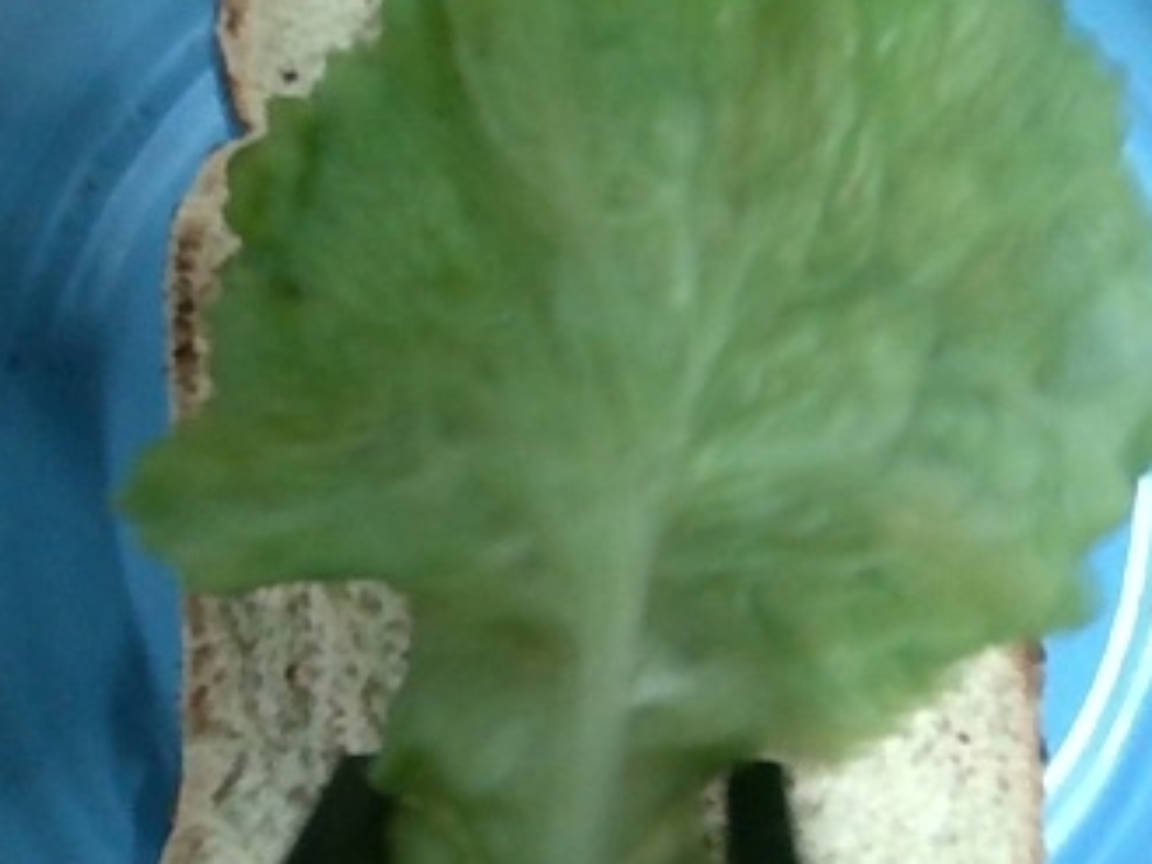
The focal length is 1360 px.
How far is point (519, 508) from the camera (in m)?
0.14
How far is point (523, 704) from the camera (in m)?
0.14
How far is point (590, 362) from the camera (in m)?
0.14
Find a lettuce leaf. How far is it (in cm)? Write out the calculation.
Pixel: (705, 316)
Edge pixels: (229, 271), (942, 674)
Size in the image = sqrt((942 - 229)**2 + (674 - 271)**2) = 819 px
True size ~ 9.1 cm
Distance = focal length * true size / size in the image = 1360 * 9.1 / 819 = 15.1 cm
